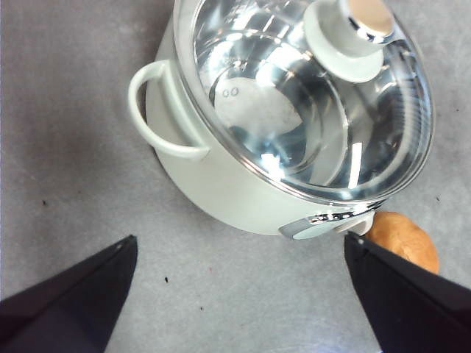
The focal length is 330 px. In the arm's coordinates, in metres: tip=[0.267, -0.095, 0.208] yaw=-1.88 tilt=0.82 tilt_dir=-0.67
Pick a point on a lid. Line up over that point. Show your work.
Lid: pixel (294, 110)
Going straight down, the gripper lands at: (164, 284)
Gap right in the image ≈ 0.135 m
Gap up in the image ≈ 0.204 m
Image right, in the arm's axes = (cos(yaw), sin(yaw)) = (cos(-1.88), sin(-1.88)) = (-0.304, -0.953)
Image up, in the arm's axes = (-sin(yaw), cos(yaw)) = (0.953, -0.304)
Move = gap right * image right + gap up * image up = 0.135 * (-0.304, -0.953) + 0.204 * (0.953, -0.304) = (0.153, -0.191) m
Target = tip + move = (0.267, -0.095) + (0.153, -0.191) = (0.420, -0.286) m
Distance to move = sqrt(0.153^2 + (-0.191)^2) = 0.245 m
Lined up before the move (within 0.02 m)? 0.245 >= 0.02, so no
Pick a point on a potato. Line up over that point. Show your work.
Potato: pixel (404, 238)
Going straight down, the gripper lands at: (164, 284)
Gap right in the image ≈ 0.237 m
Gap up in the image ≈ 0.049 m
Image right, in the arm's axes = (cos(yaw), sin(yaw)) = (cos(-1.88), sin(-1.88)) = (-0.304, -0.953)
Image up, in the arm's axes = (-sin(yaw), cos(yaw)) = (0.953, -0.304)
Move = gap right * image right + gap up * image up = 0.237 * (-0.304, -0.953) + 0.049 * (0.953, -0.304) = (-0.025, -0.241) m
Target = tip + move = (0.267, -0.095) + (-0.025, -0.241) = (0.242, -0.336) m
Distance to move = sqrt((-0.025)^2 + (-0.241)^2) = 0.242 m
Lined up before the move (within 0.02 m)? 0.242 >= 0.02, so no
